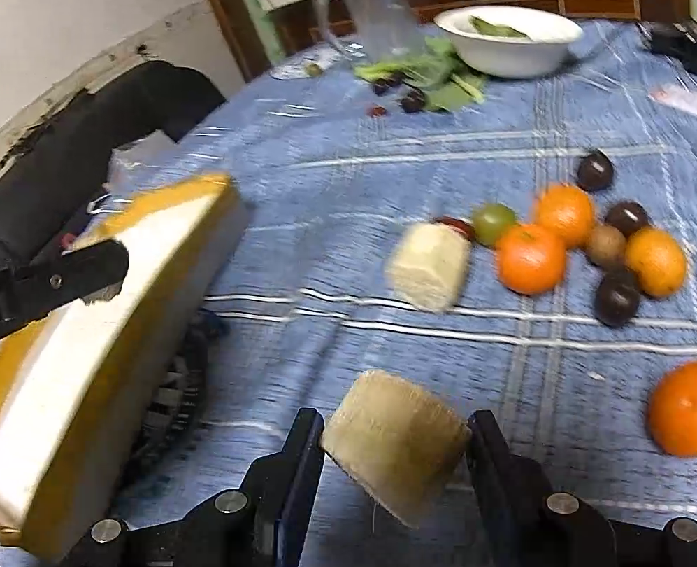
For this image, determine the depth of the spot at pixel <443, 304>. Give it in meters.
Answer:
Roughly 0.200m.
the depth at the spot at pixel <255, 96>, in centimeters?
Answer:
It's about 59.8cm away.
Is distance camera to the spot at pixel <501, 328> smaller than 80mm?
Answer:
nope
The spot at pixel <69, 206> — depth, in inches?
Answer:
The depth is 38.4in.
